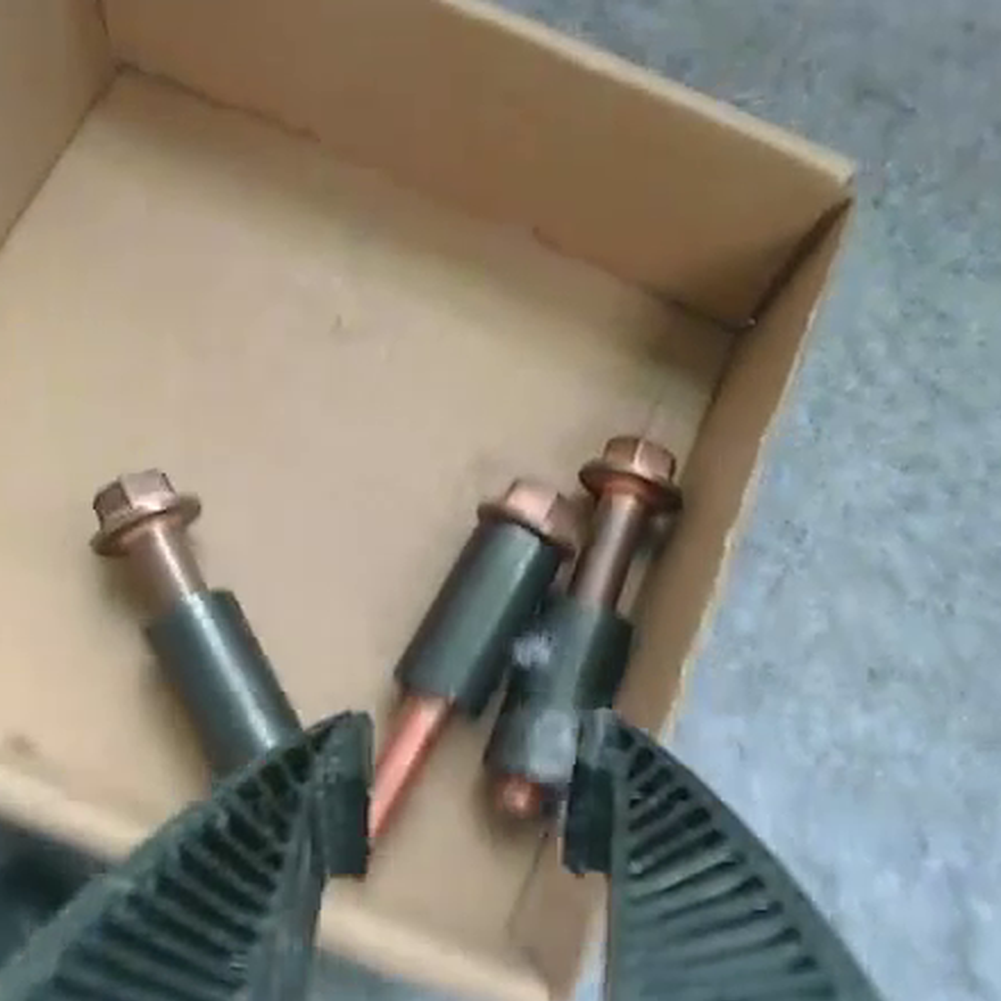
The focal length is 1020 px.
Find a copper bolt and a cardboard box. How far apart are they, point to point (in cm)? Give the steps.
Copper bolt: pixel (144, 517), depth ≈ 18.4 cm
Cardboard box: pixel (351, 262), depth ≈ 21.9 cm
Difference in the image plane ≈ 6.5 cm
Depth difference = 21.9 - 18.4 = 3.5 cm
Distance = sqrt(difference in the image plane^2 + depth difference^2) = sqrt(6.5^2 + 3.5^2) = 7.4 cm
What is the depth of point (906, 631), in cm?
21.0
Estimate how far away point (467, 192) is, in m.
0.219
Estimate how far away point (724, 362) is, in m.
0.221
